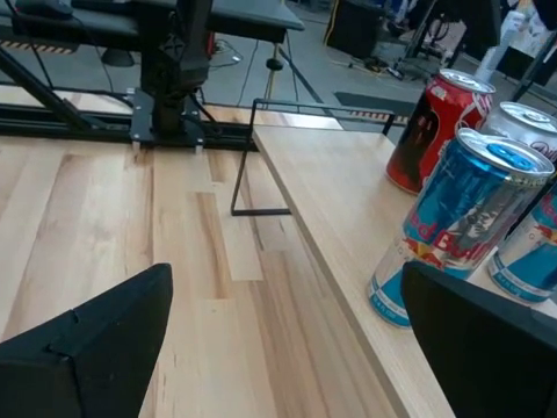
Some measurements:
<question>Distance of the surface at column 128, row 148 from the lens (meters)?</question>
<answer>Roughly 0.627 m from the viewpoint.</answer>
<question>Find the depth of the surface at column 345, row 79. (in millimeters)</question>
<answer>It's about 3842 mm away.</answer>
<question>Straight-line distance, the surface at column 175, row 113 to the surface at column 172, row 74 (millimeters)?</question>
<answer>Roughly 77 mm.</answer>
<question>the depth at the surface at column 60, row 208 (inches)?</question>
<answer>About 18.9 in.</answer>
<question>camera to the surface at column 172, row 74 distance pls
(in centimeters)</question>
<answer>Maybe 56.7 cm.</answer>
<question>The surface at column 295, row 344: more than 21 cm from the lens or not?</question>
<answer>Yes.</answer>
